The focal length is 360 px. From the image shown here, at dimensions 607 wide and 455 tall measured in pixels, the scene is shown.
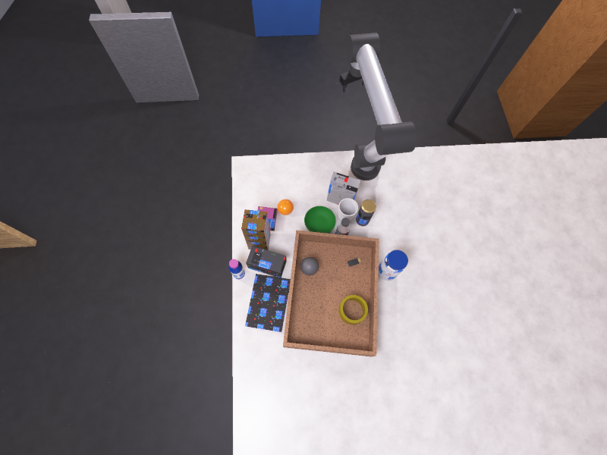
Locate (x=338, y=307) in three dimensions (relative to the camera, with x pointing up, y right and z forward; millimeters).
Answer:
(-283, 125, 1281)

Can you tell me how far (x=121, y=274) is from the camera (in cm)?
198.3

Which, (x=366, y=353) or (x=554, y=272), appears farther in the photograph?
(x=554, y=272)

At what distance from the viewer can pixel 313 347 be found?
1.160 m

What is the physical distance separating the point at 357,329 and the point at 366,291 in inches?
5.41

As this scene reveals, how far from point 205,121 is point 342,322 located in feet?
5.593

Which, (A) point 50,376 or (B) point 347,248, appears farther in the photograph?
(A) point 50,376

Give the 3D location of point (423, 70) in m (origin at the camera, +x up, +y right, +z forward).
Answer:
(1.121, 0.860, 2.598)

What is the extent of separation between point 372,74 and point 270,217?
614 mm

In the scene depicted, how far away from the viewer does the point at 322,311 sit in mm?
1275

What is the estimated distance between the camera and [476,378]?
1.209 m

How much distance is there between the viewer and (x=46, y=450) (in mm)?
1666

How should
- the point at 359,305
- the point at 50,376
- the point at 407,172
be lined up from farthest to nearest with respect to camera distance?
the point at 50,376, the point at 407,172, the point at 359,305

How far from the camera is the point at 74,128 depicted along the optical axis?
2.331m

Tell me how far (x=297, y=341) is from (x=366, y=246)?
0.426 meters

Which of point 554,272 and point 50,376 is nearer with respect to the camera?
point 554,272

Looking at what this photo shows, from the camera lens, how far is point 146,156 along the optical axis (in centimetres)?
226.7

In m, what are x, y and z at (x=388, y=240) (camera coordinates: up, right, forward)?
(-0.051, 0.323, 1.385)

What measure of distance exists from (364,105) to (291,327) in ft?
5.729

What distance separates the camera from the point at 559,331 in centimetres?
127.5

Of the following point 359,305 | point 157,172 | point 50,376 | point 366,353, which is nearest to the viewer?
point 366,353

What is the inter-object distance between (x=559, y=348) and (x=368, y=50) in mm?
1226

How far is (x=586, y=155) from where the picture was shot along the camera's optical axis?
155.7cm
